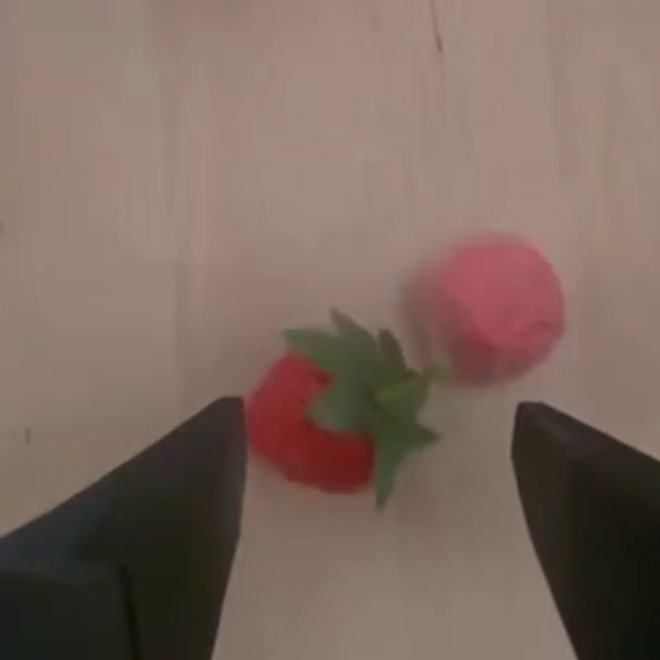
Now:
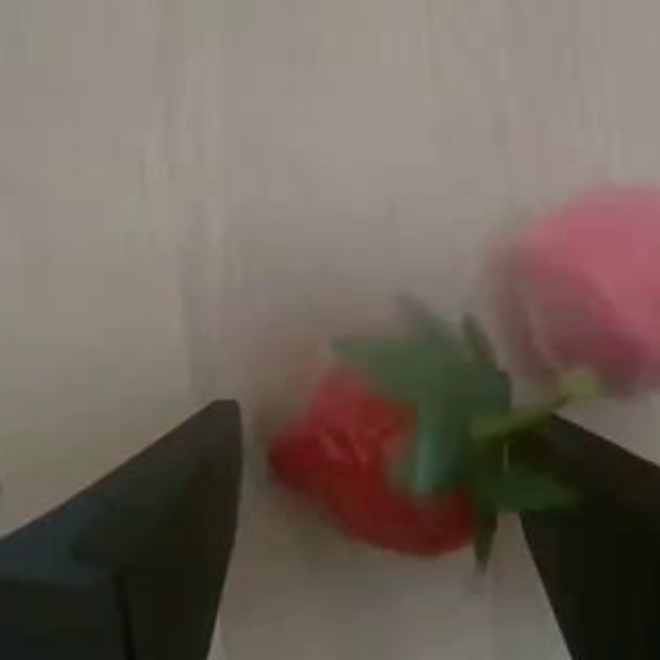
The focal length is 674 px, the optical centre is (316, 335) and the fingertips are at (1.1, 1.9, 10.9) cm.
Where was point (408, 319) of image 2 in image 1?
[339, 326]
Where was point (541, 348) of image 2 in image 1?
[433, 350]
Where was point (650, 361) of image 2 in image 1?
[500, 359]
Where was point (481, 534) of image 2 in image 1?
[382, 476]
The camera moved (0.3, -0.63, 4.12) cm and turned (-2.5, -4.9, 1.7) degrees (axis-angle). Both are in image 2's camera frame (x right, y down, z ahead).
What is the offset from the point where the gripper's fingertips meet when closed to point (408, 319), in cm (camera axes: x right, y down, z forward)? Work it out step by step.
In image 1: (339, 326)
Lens distortion: small
With the camera's turn undone = (339, 326) rotated by (2.5, 4.9, -1.7) degrees = (396, 295)
Shift in y = 295 - 319 = -24 px
Pixels from centre = 295 - 335 = -40 px
Depth = (focal length · move down - pixels from centre · move ahead) / shift = (674 · (-0.63) - (-40) · 4.12) / (-24) = (-424.62 - (-164.8)) / (-24) = -259.82 / (-24) = 10.8 cm
Right of the camera = (x - centre x) · depth / focal length = (408 - 316) · 10.8 / 674 = 1.5 cm
Down from the camera = (y - centre y) · depth / focal length = (319 - 335) · 10.8 / 674 = -0.3 cm
From the fingertips = (right, down, depth) - fingertips = (1.5, -0.3, 10.8) - (1.1, 1.9, 10.9) = (0.4, -2.2, -0.1) cm
Between the fingers? no
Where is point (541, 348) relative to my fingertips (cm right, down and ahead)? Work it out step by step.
In image 1: (433, 350)
Lens distortion: small
With the camera's turn undone = (433, 350) rotated by (2.5, 4.9, -1.7) degrees = (493, 316)
Shift in x = 493 - 541 = -48 px
Pixels from centre = 493 - 316 = 177 px
Depth = (focal length · move right - pixels from centre · move ahead) / shift = (674 · 0.3 - 177 · 4.12) / (-48) = (202.2 - 729.24) / (-48) = -527.04 / (-48) = 11.0 cm
Right of the camera = (x - centre x) · depth / focal length = (541 - 316) · 11.0 / 674 = 3.7 cm
Down from the camera = (y - centre y) · depth / focal length = (348 - 335) · 11.0 / 674 = 0.2 cm
From the fingertips = (right, down, depth) - fingertips = (3.7, 0.2, 11.0) - (1.1, 1.9, 10.9) = (2.6, -1.7, 0.1) cm
Between the fingers? maybe
